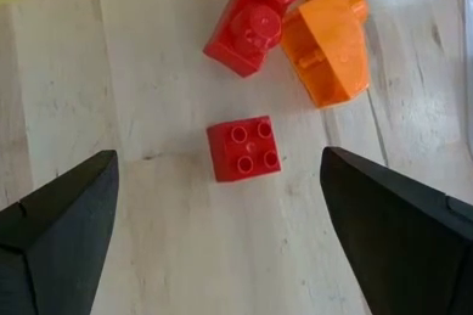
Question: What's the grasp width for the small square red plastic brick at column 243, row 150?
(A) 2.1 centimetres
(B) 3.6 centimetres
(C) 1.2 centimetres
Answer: (B)

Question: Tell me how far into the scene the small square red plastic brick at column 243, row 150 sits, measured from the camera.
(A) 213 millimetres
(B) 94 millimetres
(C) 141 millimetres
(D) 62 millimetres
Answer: (A)

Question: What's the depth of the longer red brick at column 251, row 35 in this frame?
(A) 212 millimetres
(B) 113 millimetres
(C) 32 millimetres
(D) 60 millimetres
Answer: (A)

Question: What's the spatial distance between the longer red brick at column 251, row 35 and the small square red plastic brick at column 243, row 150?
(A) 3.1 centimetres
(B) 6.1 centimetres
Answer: (B)

